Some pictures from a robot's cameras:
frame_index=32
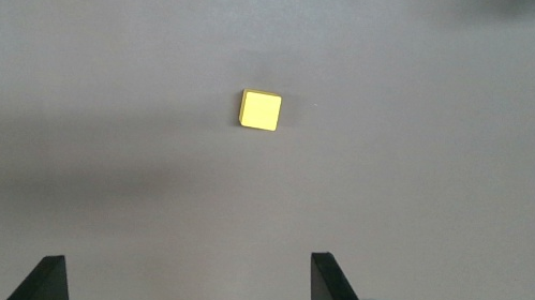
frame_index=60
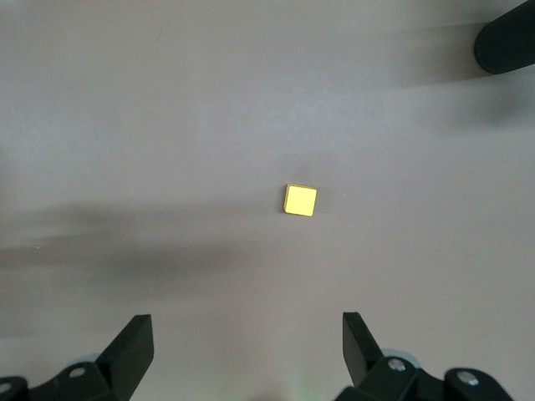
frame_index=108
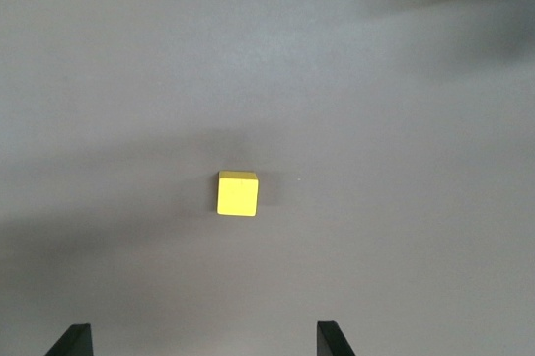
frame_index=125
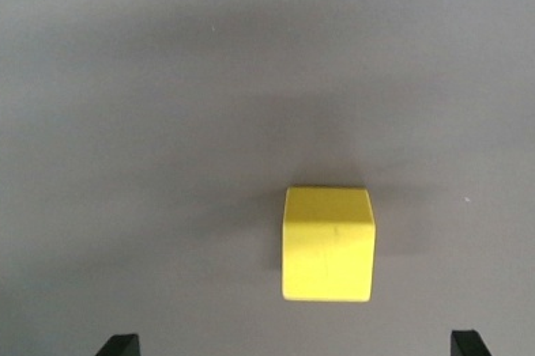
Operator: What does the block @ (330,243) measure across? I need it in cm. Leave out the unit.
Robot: 5.1
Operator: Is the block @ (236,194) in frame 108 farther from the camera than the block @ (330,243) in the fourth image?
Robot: Yes
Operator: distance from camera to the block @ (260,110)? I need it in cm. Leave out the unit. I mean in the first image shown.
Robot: 59.2
